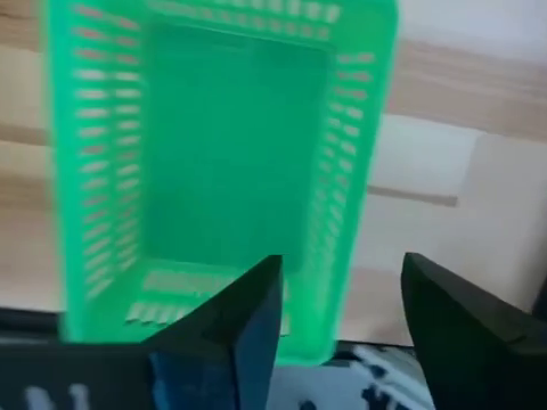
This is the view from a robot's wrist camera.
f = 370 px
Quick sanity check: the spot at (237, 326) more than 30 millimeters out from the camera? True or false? true
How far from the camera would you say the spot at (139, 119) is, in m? 0.186 meters
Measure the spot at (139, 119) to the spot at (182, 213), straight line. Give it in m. 0.053 meters
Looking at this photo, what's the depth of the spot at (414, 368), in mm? 240 millimeters
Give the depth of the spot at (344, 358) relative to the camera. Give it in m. 0.247 meters
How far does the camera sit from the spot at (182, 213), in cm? 20.6 centimeters
